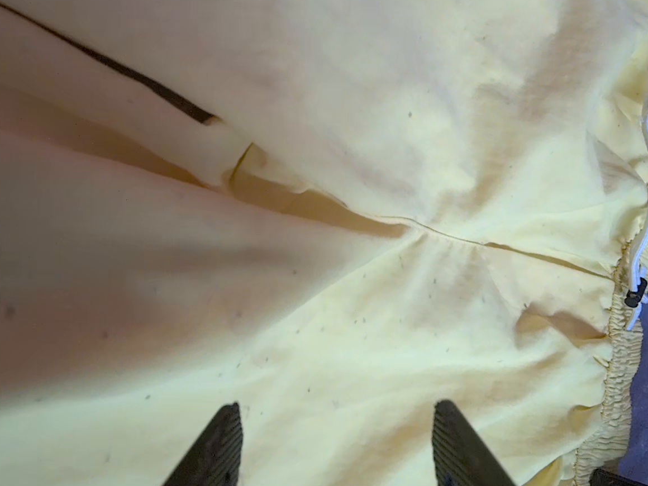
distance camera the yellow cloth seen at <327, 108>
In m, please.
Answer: about 0.137 m
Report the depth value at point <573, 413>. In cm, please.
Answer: about 26.8 cm
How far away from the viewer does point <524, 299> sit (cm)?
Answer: about 22.1 cm
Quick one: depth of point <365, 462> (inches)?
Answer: about 7.4 in
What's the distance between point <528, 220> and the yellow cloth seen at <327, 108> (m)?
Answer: about 0.135 m
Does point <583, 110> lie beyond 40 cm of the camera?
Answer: no
